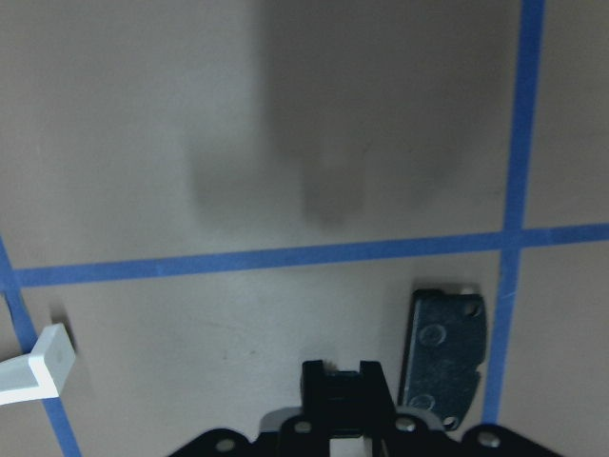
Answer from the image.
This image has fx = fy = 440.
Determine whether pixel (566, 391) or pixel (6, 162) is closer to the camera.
pixel (6, 162)
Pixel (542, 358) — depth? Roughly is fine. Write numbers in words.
twenty-five centimetres
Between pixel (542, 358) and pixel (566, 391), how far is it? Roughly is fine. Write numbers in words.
three centimetres
